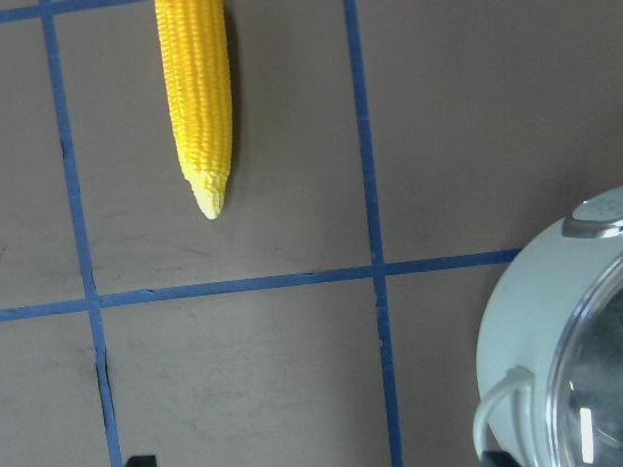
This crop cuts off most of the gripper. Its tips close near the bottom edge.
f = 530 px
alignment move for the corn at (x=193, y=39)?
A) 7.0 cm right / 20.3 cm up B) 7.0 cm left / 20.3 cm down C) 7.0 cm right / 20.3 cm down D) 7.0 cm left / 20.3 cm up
D)
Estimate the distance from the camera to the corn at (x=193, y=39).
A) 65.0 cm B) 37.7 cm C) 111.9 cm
B)
